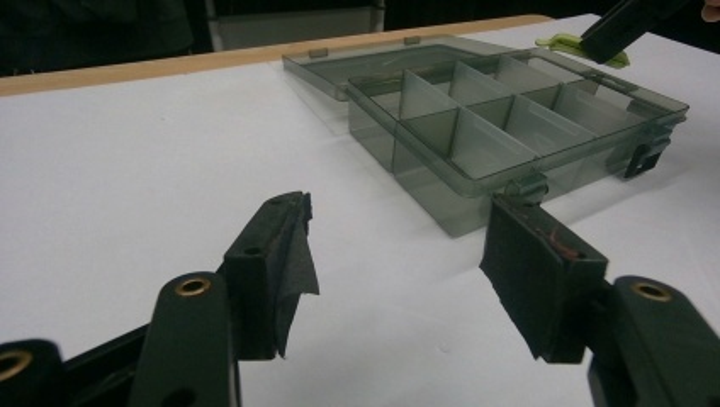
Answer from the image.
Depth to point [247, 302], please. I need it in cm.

7.2

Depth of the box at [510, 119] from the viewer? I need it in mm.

366

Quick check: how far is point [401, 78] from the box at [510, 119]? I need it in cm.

12.0

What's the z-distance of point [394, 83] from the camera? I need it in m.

0.391

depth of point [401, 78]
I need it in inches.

15.5

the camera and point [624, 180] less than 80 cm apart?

yep

